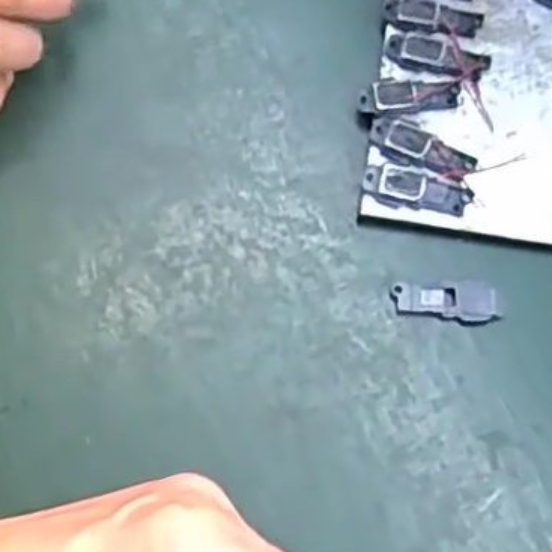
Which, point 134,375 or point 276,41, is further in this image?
point 276,41

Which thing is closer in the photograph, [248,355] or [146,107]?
[248,355]

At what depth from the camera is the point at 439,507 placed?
0.31 metres

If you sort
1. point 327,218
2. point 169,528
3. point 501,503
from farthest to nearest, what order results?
point 327,218, point 501,503, point 169,528

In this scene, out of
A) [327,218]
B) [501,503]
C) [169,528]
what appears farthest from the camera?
[327,218]

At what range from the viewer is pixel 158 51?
1.199 feet

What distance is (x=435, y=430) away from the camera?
317 millimetres

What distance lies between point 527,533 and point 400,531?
4.2cm

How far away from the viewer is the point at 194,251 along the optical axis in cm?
33.6

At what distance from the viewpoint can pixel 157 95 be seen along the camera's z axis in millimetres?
357

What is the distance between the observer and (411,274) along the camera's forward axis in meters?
0.33

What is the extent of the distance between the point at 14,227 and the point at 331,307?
0.394ft

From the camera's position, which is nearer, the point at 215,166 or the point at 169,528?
the point at 169,528

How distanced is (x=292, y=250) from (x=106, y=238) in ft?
0.23

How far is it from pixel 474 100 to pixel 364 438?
0.448ft

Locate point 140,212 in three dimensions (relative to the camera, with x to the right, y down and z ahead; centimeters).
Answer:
(-5.0, -2.3, 34.1)

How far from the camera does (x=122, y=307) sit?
327 millimetres

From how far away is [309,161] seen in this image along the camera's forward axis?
0.35m

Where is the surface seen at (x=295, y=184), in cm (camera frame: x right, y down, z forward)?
(0.7, -3.5, 34.7)

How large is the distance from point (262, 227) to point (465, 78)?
0.326ft

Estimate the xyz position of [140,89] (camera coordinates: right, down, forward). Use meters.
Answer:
(-0.053, -0.073, 0.359)

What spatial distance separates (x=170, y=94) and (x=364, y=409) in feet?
0.47

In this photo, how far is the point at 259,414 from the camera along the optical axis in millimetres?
318
